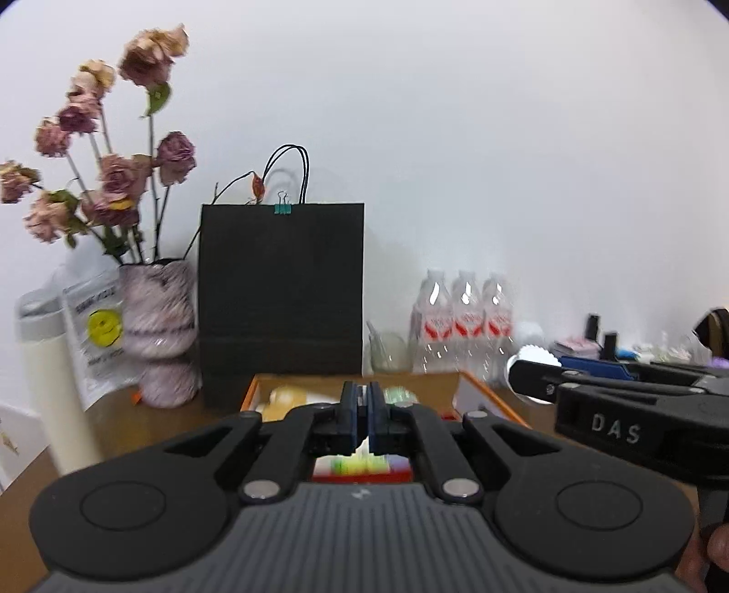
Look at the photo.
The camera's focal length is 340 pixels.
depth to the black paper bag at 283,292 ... 48.9 centimetres
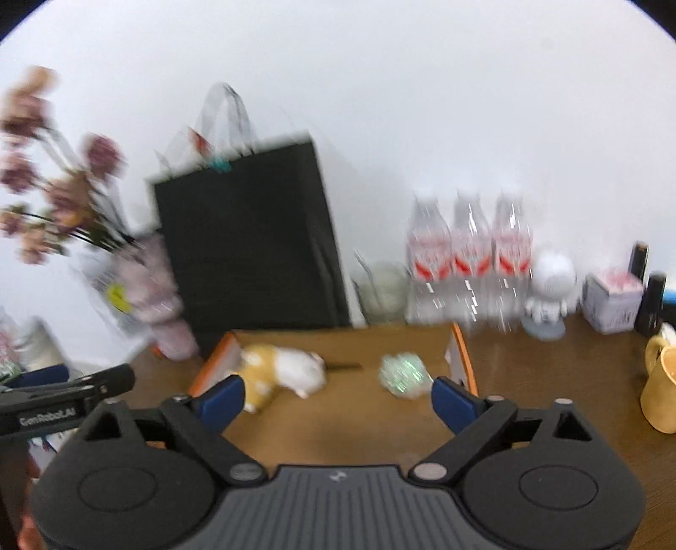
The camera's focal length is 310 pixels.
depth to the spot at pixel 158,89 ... 38.0 centimetres
